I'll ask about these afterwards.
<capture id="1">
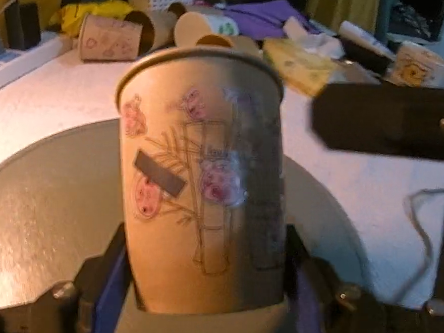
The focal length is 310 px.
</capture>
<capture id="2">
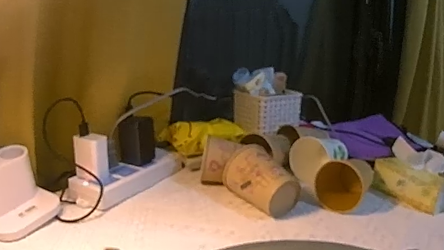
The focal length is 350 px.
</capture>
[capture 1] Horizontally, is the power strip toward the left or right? Left.
